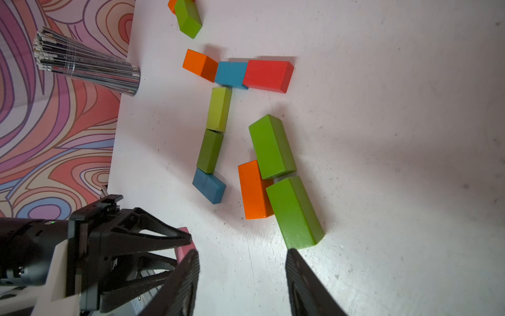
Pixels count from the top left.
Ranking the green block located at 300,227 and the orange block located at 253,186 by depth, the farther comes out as the orange block.
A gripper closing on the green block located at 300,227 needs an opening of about 0.038 meters.
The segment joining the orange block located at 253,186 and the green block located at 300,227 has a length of 0.064 meters.
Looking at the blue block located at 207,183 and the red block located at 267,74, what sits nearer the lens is the red block.
